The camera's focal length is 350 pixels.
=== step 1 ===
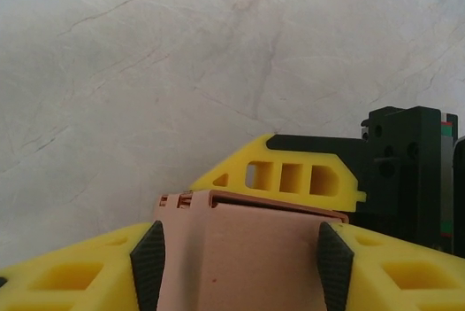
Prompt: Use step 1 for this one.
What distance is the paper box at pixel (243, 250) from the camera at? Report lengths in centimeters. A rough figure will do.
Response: About 9 centimetres

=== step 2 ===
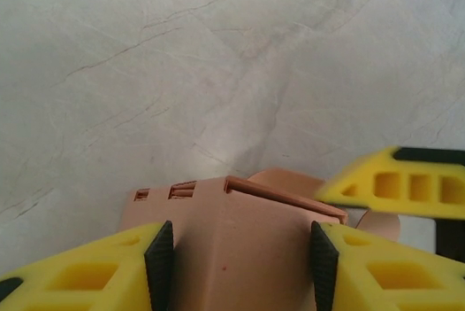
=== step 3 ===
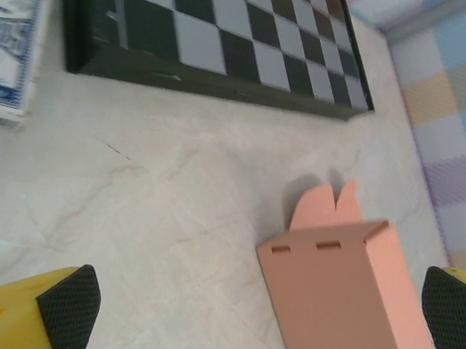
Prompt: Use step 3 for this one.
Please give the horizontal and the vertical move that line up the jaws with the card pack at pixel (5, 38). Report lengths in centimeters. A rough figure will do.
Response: Left: 13 centimetres, up: 5 centimetres

